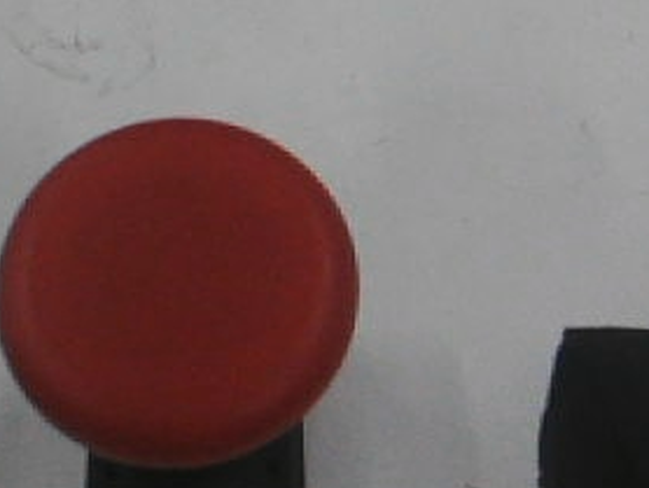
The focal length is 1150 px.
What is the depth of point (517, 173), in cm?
21.0
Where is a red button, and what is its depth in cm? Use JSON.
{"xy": [178, 276], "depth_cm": 12.2}
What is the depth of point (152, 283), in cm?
12.1
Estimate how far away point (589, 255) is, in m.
0.202
